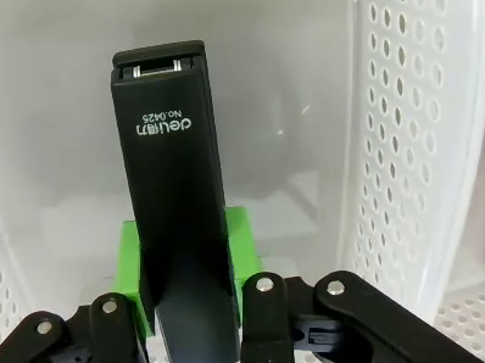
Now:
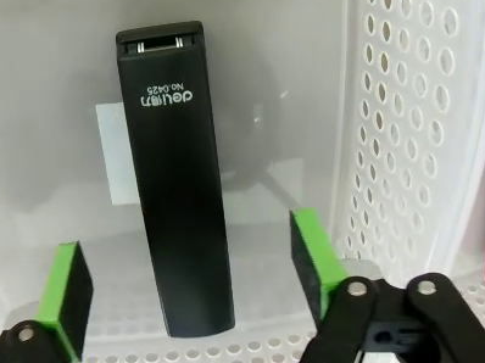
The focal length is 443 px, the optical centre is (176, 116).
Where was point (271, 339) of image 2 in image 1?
hidden
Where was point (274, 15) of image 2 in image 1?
[283, 34]
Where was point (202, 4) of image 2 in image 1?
[217, 24]
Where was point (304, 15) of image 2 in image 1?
[311, 33]
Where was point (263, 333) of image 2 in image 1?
hidden
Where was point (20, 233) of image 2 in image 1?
[47, 235]
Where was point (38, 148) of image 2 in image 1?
[66, 155]
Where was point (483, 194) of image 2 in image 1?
out of view
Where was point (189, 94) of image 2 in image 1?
moved
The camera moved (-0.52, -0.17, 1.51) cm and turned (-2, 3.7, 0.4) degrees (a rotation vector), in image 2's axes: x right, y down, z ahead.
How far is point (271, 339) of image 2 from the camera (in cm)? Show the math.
Same point in image 1: hidden, so can't triangulate
Depth: about 23.1 cm
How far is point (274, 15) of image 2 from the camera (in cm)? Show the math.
Same point in image 1: (283, 34)
Lens distortion: small
Without the rotation = (283, 34) rotated by (2, -3.7, -0.4) degrees = (253, 18)
Disparity in x = 253 - 274 = -21 px
Pixels from centre = 253 - 176 = 77 px
Depth = (focal length * move right - pixels from centre * move ahead) / disparity = (443 * (-0.52) - 77 * 1.51) / (-21) = (-230.36 - 116.27) / (-21) = -346.63 / (-21) = 16.5 cm
